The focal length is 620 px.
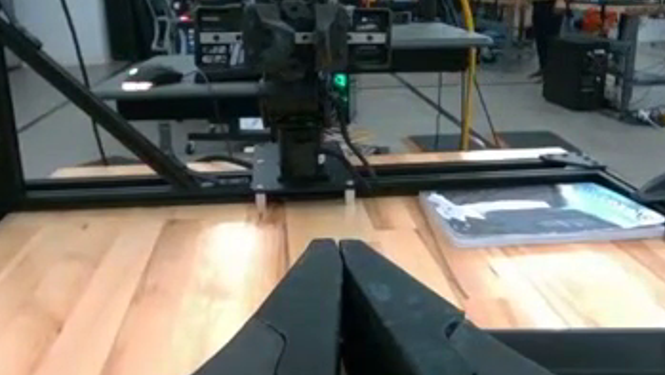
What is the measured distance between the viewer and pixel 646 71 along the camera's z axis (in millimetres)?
4828

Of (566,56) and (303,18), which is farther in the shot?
(566,56)

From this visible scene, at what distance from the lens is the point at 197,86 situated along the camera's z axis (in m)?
1.16

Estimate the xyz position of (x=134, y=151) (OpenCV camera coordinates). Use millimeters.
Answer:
(-237, -43, 722)

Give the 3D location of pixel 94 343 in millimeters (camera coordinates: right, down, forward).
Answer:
(-179, 117, 455)

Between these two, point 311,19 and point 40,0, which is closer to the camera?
point 311,19

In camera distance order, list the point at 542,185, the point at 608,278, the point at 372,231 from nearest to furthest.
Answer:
1. the point at 608,278
2. the point at 372,231
3. the point at 542,185

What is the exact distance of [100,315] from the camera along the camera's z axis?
1.620 feet

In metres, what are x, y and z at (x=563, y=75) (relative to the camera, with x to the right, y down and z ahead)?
(1.736, -0.856, 4.766)

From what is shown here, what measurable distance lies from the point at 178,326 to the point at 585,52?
466.4cm

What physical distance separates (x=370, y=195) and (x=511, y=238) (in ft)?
0.62

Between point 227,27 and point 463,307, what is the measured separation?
330 millimetres

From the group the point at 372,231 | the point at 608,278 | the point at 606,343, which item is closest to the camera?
the point at 606,343

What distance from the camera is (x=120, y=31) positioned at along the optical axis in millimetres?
4567

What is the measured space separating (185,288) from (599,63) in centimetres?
468.1

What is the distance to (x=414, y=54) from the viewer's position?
3.721 feet

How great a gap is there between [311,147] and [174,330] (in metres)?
0.32

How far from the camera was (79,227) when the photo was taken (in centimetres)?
66.8

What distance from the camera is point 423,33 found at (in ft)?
4.08

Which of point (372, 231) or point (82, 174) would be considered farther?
point (82, 174)

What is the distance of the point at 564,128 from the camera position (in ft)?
13.74

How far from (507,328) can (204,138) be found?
0.82 metres

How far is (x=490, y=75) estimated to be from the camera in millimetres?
5679
